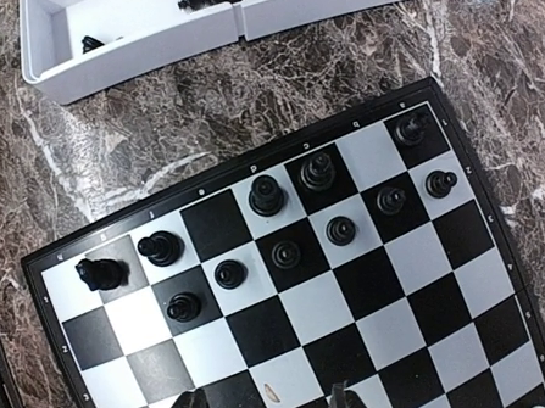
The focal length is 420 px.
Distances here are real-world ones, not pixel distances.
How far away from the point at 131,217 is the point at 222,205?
0.05 metres

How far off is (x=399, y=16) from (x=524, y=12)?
0.11 metres

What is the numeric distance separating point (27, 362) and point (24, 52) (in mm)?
201

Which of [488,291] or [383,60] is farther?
[383,60]

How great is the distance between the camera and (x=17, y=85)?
258 millimetres

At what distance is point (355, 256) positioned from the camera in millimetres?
222

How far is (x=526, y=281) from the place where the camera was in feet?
0.72

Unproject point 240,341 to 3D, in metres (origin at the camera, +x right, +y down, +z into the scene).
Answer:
(-0.017, 0.074, 0.217)

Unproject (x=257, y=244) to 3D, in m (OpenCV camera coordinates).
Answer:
(-0.008, 0.022, 0.224)

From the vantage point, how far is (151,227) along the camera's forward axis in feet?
0.74

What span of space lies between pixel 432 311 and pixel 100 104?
241 millimetres

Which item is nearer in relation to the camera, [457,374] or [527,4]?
[457,374]

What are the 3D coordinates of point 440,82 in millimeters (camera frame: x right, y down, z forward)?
(111, -80, 253)

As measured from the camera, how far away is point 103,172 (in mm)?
248

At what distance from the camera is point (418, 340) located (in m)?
0.21

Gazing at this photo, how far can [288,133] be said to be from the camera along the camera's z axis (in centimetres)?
23.3

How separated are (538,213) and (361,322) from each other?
14.2 centimetres

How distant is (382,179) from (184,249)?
11.5 centimetres

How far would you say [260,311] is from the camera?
0.22 meters

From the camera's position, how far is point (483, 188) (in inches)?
8.92
